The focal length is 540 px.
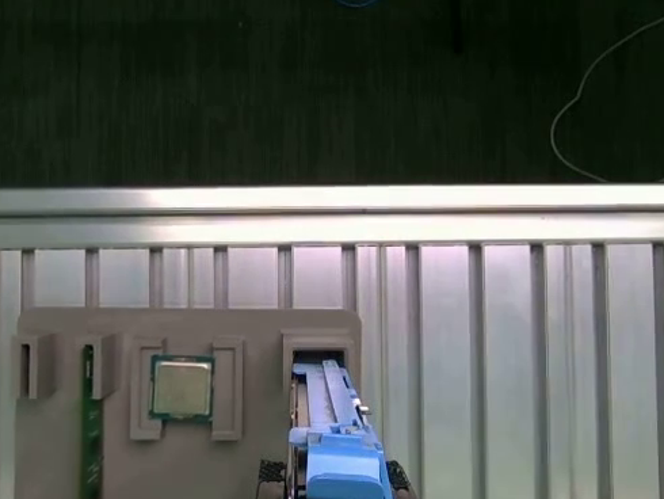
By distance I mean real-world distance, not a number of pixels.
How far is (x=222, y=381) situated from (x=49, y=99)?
1057 mm

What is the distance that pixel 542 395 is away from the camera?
0.340 metres

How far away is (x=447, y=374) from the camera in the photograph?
336 mm

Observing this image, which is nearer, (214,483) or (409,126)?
(214,483)

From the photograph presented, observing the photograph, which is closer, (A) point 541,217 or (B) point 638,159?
(A) point 541,217

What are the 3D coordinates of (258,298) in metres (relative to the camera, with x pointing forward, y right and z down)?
(0.327, -0.046, 0.030)

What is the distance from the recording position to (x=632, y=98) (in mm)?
1238

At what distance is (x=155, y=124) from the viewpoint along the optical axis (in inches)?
44.74

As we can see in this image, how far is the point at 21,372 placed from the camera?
28.7cm

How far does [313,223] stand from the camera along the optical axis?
0.334 meters

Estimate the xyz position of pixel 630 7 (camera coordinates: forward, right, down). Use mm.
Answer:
(1248, 677, -549)

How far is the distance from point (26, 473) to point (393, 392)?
0.743 feet

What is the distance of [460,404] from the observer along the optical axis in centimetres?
33.6

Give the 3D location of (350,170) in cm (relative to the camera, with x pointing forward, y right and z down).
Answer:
(117.0, 3.8, -17.2)

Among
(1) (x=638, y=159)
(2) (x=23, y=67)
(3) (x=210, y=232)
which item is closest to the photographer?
(3) (x=210, y=232)

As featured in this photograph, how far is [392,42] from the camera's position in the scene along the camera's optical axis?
1.190m

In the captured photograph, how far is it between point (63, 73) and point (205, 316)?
1.041m

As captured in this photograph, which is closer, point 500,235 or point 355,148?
point 500,235

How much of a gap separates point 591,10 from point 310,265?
3.996 ft

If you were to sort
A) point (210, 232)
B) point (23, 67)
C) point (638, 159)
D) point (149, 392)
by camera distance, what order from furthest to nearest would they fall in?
point (638, 159) → point (23, 67) → point (210, 232) → point (149, 392)

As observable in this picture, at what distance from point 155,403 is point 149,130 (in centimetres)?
94.7

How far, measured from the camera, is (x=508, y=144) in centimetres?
120.6

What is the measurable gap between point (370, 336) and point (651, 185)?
0.668 feet
